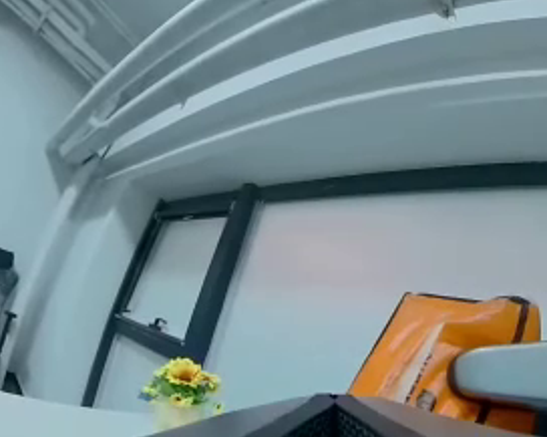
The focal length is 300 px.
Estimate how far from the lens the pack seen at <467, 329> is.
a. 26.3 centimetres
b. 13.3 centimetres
b
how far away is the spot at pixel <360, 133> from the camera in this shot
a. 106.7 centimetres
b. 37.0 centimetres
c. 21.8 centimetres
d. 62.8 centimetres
a
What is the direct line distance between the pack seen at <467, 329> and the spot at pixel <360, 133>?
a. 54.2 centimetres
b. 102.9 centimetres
b
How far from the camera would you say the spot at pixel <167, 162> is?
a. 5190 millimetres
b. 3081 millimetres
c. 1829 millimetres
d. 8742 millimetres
c
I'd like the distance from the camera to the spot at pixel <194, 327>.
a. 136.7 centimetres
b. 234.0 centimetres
a
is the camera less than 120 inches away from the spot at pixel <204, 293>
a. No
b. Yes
b
